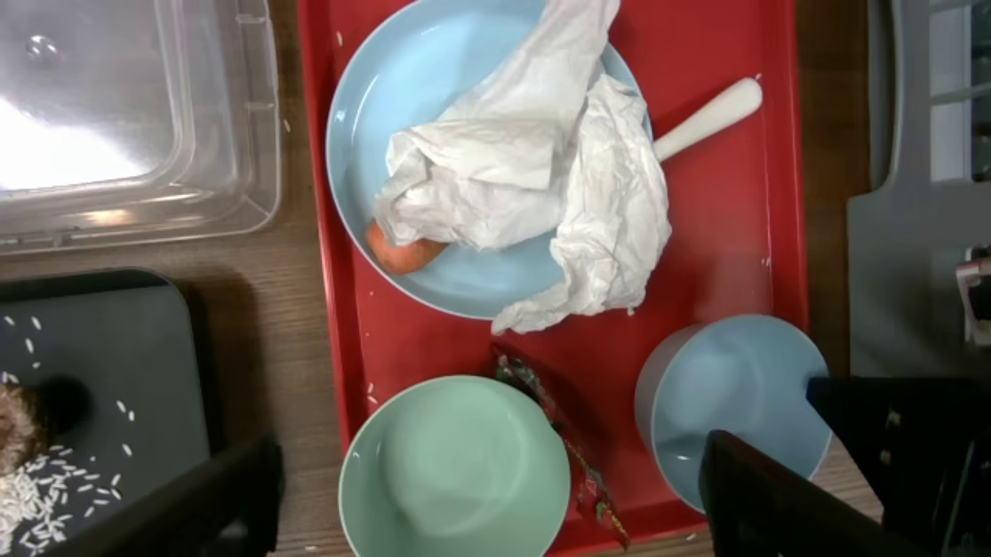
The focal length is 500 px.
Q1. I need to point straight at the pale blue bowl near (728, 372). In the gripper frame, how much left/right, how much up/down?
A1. Move 15.3 cm right and 12.7 cm down.

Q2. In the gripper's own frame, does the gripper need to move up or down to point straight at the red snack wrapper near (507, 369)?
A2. It's down in the gripper's frame.

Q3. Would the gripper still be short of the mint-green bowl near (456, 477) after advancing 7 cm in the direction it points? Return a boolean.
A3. true

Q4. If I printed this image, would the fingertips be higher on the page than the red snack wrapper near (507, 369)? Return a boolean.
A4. False.

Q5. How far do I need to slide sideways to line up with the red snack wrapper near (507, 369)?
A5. Around 0.6 cm right.

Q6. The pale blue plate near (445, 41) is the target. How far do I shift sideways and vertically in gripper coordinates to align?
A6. Shift 2.9 cm left and 6.9 cm up.

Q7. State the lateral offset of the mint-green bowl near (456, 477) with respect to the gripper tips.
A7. About 2.4 cm left, I think.

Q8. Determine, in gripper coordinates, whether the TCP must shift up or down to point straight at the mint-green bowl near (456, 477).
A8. Move down.

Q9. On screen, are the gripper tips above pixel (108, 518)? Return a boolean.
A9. True.

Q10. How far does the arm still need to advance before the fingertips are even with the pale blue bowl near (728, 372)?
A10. 19.8 cm along the approach axis.

